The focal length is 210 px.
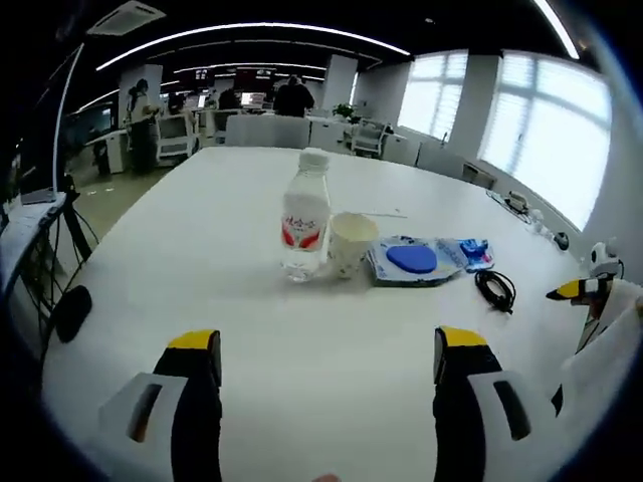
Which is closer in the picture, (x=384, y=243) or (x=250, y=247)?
(x=250, y=247)

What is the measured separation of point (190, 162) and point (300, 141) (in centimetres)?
58.4

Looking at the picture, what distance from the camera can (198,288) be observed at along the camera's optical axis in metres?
0.24

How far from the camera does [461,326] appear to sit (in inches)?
10.29

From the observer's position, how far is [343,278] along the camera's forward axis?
31.3 cm

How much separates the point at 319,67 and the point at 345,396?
6700 mm

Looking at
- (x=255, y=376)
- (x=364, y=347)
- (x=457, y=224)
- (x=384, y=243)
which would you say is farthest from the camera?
(x=457, y=224)

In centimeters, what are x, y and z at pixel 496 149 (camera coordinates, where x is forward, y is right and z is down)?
(185.6, 212.2, -112.5)

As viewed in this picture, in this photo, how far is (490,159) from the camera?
6.506 feet

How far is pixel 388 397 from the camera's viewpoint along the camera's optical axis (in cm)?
17.4

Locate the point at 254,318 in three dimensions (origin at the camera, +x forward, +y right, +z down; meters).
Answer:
(0.231, -0.087, 0.096)

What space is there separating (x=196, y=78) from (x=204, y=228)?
3540mm

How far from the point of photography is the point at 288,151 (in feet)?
2.94

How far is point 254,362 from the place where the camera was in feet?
0.61

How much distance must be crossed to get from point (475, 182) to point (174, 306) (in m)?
2.50

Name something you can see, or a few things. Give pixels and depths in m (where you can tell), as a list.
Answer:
- paper cup (350, 241): 0.275 m
- clear pack (409, 260)
- bottle (304, 219): 0.235 m

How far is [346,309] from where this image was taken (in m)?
0.27

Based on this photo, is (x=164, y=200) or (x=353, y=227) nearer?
(x=353, y=227)
